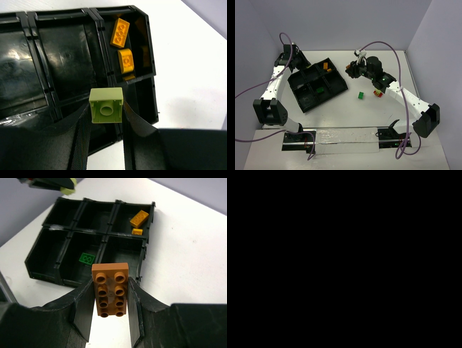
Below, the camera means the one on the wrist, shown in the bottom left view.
Give the 3D distance separating the spot at pixel (100, 249) and the orange-brown lego near (110, 284).
Answer:
0.281 m
Can you see whether the green brick near (87, 258) or the spot at pixel (100, 249) is farther from the camera?
Answer:
the green brick near (87, 258)
Distance from camera to the orange-brown lego near (110, 284): does it exceed 0.2 m?
Answer:
no
